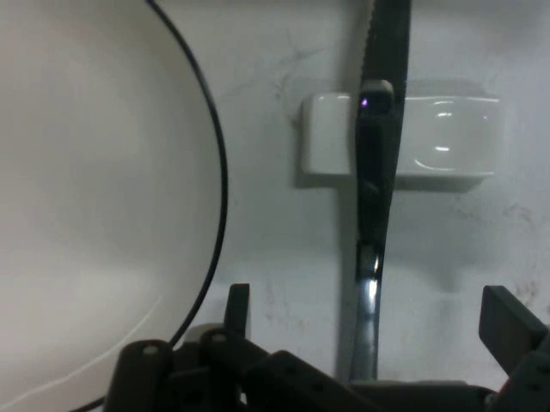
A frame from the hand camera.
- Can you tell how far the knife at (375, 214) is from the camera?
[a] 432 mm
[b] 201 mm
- [b] 201 mm
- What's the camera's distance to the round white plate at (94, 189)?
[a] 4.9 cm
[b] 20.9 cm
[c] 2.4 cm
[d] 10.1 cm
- [b] 20.9 cm
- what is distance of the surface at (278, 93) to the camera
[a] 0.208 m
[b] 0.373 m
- [a] 0.208 m
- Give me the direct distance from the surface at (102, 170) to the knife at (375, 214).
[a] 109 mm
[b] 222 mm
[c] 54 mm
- [a] 109 mm
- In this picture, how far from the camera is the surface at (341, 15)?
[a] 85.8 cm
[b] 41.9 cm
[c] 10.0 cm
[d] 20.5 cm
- [d] 20.5 cm
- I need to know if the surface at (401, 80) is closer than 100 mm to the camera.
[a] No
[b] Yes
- [a] No
